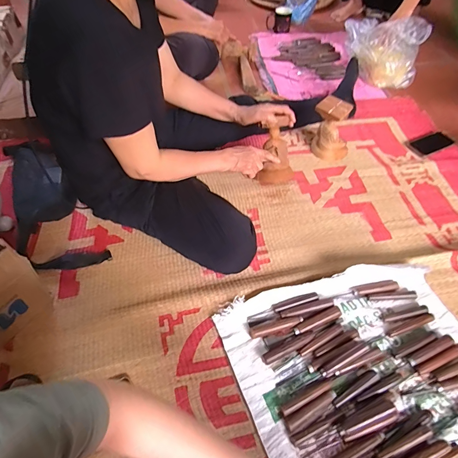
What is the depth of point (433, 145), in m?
1.047
